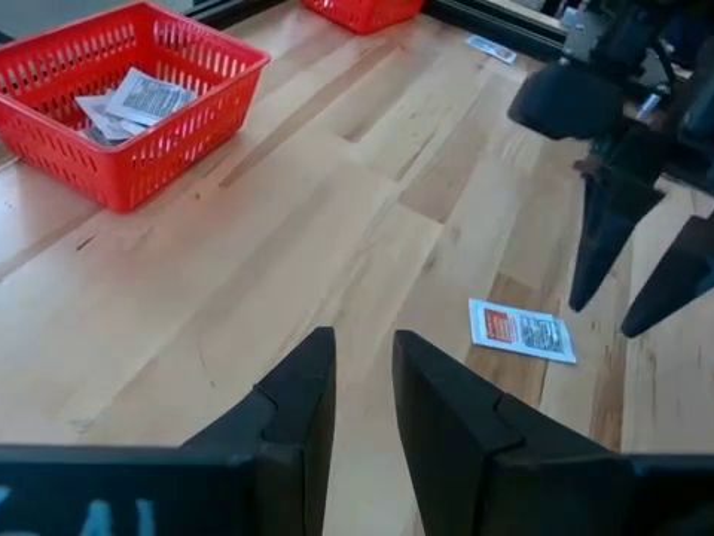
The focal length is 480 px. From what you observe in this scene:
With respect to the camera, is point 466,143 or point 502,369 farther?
point 466,143

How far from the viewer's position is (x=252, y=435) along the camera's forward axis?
0.197ft

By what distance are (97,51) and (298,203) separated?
0.175 metres

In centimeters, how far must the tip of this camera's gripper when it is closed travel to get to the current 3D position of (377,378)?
14.0

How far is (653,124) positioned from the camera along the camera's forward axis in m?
0.224

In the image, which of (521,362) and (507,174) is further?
(507,174)

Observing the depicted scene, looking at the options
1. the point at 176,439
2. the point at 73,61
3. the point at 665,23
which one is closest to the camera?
the point at 176,439

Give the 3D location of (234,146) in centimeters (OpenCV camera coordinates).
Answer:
(-8.9, -8.8, 34.5)

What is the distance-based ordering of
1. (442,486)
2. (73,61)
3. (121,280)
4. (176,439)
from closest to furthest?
(442,486) < (176,439) < (121,280) < (73,61)

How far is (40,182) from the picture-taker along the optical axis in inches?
10.94

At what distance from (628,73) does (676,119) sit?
410mm

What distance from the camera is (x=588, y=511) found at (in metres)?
0.043

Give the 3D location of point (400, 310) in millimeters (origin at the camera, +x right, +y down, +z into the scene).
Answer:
(25, 24, 279)

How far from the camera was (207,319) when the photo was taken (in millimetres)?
244

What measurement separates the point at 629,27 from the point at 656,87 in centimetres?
7.2

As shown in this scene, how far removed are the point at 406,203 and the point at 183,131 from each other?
0.157 metres

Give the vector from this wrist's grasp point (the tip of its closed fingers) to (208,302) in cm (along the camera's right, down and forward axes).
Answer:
(-8.2, -0.2, 14.1)

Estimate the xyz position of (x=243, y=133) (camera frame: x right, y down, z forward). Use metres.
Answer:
(-0.086, -0.101, 0.358)

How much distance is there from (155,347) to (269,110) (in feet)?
0.760

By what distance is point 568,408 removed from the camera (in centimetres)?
26.1

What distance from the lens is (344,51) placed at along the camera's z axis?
49.2 centimetres

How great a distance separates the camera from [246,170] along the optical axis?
0.331 metres

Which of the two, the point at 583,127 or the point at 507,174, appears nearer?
the point at 583,127

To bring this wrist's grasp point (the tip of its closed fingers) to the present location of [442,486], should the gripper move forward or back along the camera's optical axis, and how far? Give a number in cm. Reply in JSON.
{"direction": "back", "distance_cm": 3.4}

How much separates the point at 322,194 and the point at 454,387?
0.267m

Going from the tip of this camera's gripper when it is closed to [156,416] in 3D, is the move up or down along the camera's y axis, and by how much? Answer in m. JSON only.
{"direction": "down", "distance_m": 0.045}

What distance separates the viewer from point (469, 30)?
61.1 cm
